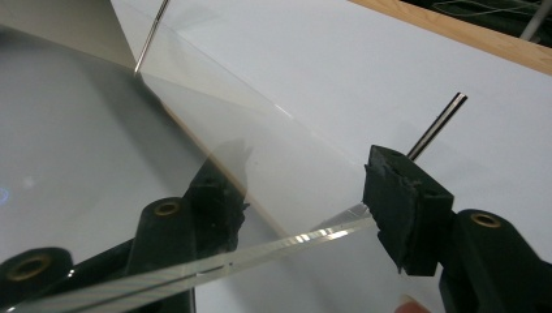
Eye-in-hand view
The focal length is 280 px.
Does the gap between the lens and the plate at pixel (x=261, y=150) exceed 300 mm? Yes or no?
no
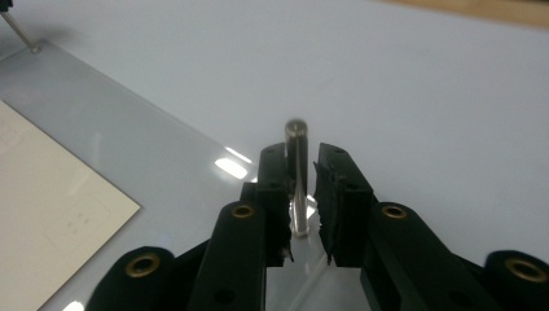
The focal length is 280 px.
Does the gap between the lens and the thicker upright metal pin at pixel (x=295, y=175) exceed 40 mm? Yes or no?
yes
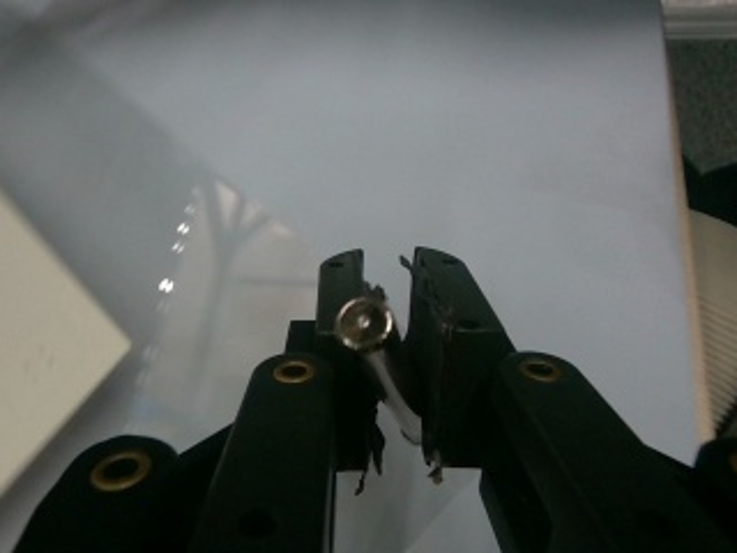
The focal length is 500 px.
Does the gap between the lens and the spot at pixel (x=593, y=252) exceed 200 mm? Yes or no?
no
